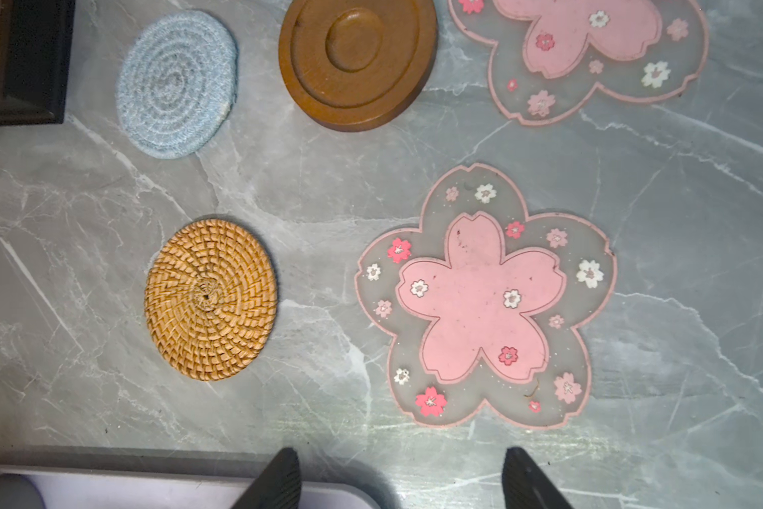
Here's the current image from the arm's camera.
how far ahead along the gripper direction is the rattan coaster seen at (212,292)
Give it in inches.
5.9 in.
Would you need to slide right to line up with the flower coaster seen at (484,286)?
Yep.
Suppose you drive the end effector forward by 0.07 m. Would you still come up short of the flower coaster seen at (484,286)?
Yep.
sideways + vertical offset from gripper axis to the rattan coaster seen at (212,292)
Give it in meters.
Left by 0.139 m and down by 0.033 m.
